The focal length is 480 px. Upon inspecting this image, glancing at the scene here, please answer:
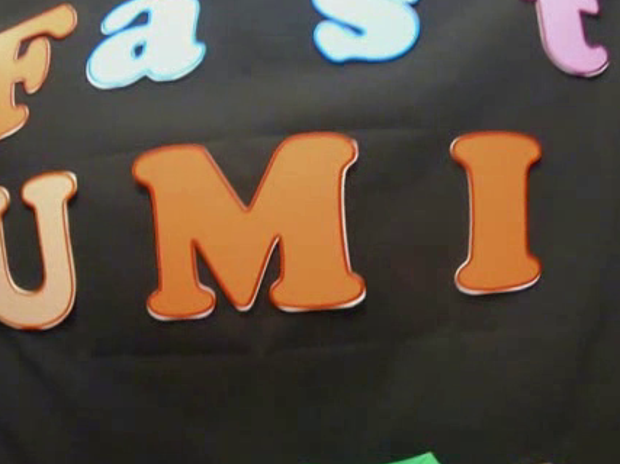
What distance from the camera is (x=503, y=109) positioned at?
80.3 centimetres

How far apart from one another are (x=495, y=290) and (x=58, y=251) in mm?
803

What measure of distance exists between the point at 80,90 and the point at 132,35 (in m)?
0.158

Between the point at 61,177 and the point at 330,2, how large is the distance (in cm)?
62.5

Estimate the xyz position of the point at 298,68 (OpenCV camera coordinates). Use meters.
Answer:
(-0.029, -0.340, 0.817)

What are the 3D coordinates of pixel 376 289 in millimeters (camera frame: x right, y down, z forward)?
(112, 110, 791)

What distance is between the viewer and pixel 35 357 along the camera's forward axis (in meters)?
0.807

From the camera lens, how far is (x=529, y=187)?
2.616 feet

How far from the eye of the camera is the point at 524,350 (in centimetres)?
79.2

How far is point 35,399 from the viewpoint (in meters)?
0.812

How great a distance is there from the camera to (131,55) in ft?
2.717

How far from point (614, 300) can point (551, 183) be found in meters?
0.304

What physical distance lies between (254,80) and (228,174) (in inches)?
8.00

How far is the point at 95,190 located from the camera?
0.802 meters

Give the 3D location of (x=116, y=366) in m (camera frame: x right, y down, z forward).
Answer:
(-0.365, 0.267, 0.799)

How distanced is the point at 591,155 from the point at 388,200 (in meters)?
0.423

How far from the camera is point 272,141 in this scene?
0.801 metres

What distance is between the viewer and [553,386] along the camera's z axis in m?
0.793
